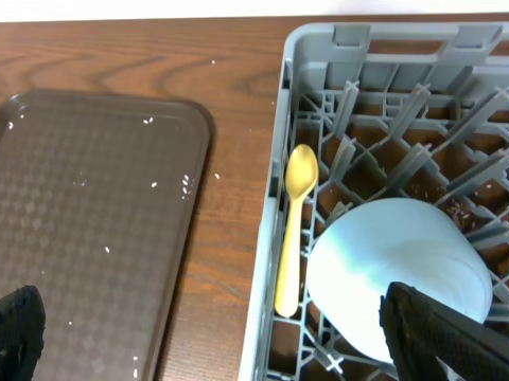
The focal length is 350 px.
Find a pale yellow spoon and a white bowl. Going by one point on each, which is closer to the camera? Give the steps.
Pale yellow spoon: at (301, 175), depth ≈ 32.3 cm
White bowl: at (393, 241), depth ≈ 21.6 cm
Comparison: 21.6 < 32.3
Closer to the camera: white bowl
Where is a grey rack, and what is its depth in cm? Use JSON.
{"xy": [453, 139], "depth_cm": 31.7}
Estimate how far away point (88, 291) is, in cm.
36.4
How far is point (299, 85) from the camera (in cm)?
35.0
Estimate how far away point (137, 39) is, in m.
0.466
